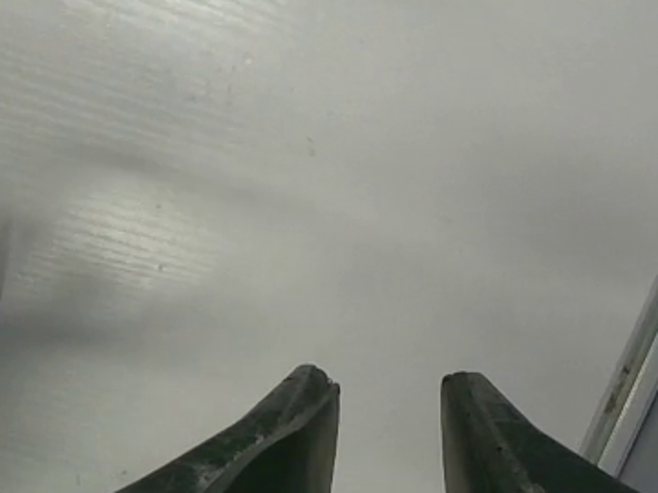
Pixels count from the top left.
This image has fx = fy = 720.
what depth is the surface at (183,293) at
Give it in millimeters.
280 millimeters

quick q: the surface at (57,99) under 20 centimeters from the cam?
no

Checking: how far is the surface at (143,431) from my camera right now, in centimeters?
29.3 centimeters

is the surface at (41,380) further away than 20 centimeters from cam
yes

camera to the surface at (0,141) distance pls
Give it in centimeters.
26.6 centimeters

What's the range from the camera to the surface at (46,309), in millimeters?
281 millimeters

